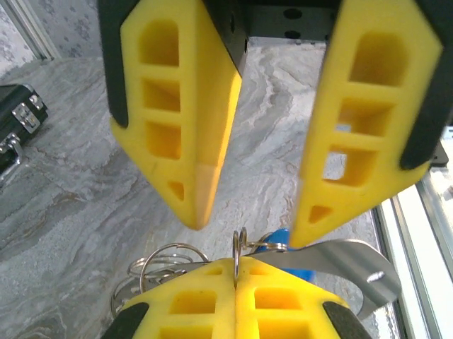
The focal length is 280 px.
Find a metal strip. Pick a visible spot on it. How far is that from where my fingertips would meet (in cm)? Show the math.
Where the fingertips would meet: pixel (233, 274), depth: about 9.3 cm
Metal strip: pixel (24, 18), depth: about 66.2 cm
Ahead = object depth - fingertip depth = 66.2 - 9.3 = 56.9 cm
Right of the fingertips: about -49.6 cm
Down from the fingertips: about -40.2 cm
Straight-line distance = sqrt(ahead^2 + right^2 + down^2) = sqrt(56.9^2 + (-49.6)^2 + (-40.2)^2) = 85.5 cm
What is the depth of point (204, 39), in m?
0.066
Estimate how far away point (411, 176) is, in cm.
6.1
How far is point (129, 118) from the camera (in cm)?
7.2
